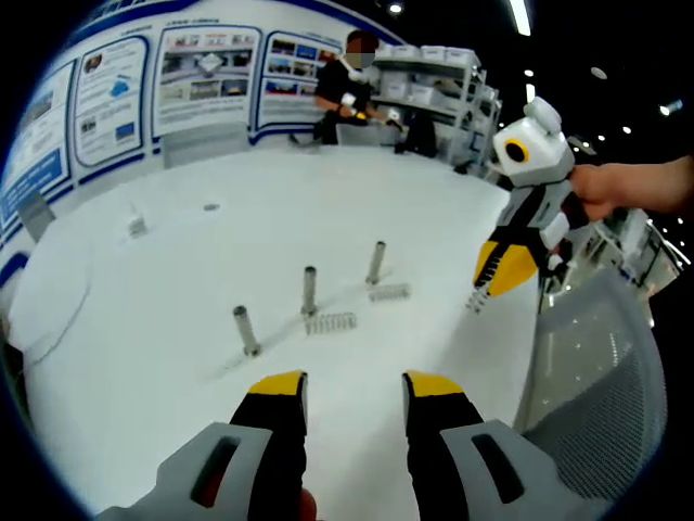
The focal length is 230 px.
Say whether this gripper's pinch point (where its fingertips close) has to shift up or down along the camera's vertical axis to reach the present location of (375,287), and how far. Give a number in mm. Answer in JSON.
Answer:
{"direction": "up", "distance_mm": 32}

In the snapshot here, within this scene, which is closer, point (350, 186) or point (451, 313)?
point (451, 313)

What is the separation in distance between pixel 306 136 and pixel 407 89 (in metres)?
1.290

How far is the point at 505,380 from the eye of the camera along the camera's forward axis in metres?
0.190

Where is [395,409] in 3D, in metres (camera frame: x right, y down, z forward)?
(0.038, 0.123, 0.166)

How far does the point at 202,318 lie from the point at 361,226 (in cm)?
30.9

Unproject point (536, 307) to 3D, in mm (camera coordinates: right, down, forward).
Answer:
(323, 73, 300)

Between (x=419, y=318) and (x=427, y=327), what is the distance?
0.015 meters

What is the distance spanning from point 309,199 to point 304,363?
0.386 meters

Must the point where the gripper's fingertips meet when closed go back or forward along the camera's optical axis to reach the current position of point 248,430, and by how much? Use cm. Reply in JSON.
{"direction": "back", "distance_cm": 5.9}

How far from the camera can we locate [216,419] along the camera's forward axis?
0.130 m

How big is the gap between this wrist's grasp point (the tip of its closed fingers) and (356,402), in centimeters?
7.7

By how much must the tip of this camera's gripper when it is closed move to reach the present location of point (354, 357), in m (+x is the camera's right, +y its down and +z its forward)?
(0.000, 0.028, 0.089)

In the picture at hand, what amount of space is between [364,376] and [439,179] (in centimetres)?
97.1

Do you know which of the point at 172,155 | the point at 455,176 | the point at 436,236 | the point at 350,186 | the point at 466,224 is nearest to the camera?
the point at 436,236

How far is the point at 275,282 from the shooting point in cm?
26.9

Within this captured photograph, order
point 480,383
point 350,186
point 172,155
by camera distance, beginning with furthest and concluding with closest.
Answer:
1. point 172,155
2. point 350,186
3. point 480,383

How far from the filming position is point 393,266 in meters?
0.334

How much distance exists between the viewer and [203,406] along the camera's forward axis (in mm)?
135

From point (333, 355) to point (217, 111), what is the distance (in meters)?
2.197

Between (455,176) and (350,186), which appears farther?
(455,176)

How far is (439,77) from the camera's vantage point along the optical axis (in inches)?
100.07

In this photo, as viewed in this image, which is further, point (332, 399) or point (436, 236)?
point (436, 236)

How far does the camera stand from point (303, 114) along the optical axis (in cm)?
206.6

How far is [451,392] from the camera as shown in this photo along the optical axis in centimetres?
7.6

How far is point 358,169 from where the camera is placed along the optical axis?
0.789 metres

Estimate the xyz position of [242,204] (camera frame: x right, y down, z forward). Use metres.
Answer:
(-0.227, -0.128, 0.433)
